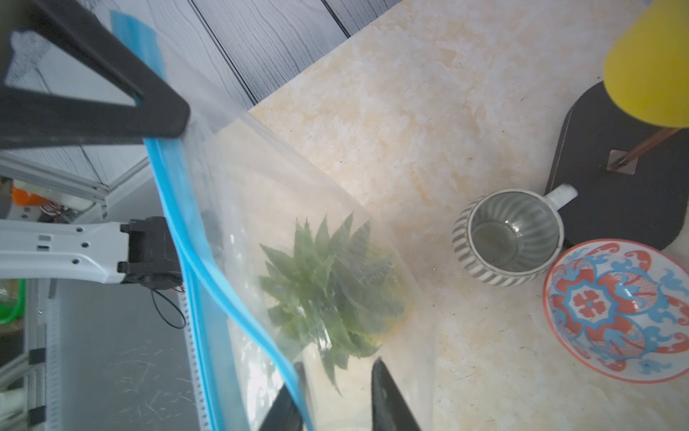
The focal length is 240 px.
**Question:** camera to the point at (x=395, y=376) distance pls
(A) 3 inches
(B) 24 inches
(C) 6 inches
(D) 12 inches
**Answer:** D

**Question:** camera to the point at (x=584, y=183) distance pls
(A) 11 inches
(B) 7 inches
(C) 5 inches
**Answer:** A

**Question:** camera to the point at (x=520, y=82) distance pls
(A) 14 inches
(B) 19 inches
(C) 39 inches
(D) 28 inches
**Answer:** A

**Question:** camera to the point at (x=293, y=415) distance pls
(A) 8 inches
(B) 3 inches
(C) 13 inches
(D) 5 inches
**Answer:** B

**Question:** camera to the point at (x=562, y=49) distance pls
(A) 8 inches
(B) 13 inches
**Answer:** B

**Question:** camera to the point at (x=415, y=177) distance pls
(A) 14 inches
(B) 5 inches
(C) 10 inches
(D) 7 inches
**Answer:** A

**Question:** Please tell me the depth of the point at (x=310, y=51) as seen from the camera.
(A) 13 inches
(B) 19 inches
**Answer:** B

